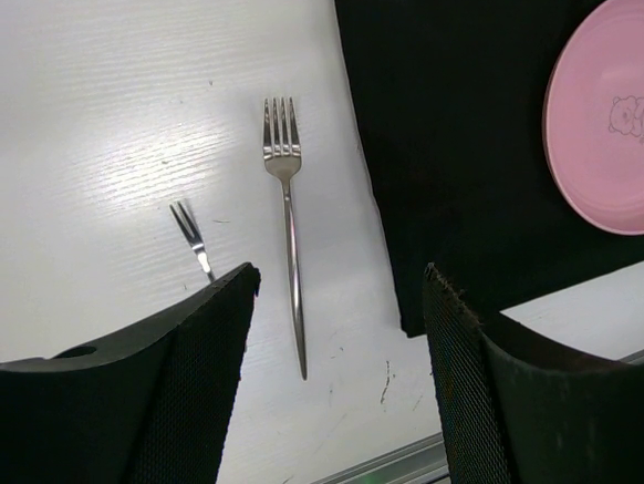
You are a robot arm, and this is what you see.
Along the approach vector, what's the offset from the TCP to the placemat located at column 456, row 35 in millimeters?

~233 mm

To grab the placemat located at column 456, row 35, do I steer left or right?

right

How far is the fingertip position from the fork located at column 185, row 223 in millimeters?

~200 mm

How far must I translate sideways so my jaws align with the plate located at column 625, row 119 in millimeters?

right by 239 mm

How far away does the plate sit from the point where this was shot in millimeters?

~372 mm

